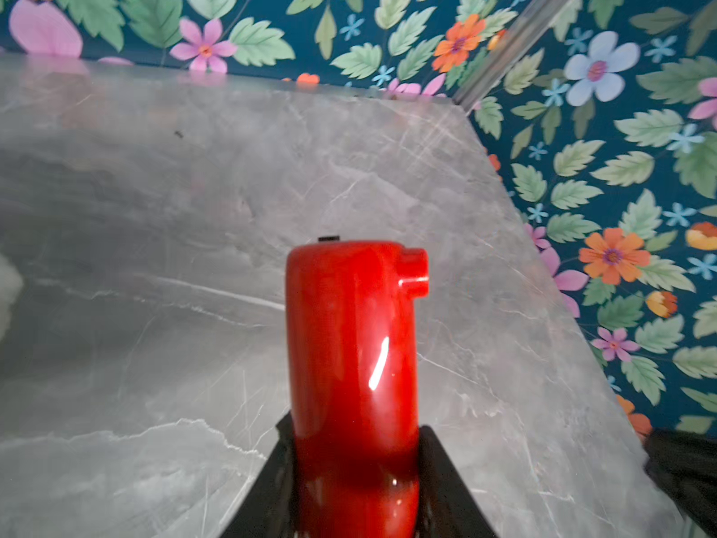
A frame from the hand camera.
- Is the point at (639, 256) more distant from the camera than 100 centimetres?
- No
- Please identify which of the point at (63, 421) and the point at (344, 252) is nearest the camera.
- The point at (344, 252)
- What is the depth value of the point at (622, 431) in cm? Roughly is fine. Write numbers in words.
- Forty-five centimetres
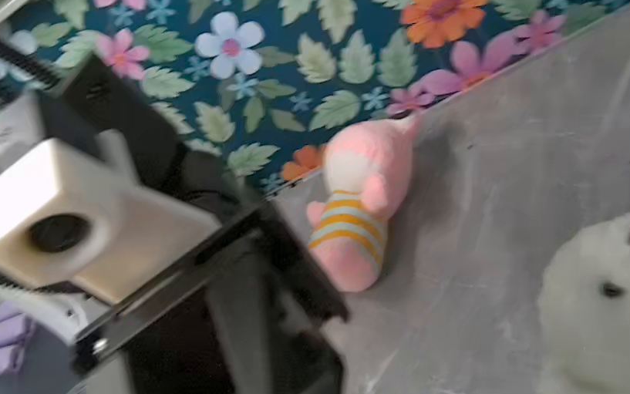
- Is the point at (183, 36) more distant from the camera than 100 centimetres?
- No
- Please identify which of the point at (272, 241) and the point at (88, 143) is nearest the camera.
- The point at (88, 143)
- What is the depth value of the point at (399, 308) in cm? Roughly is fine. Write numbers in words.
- Fifty-two centimetres
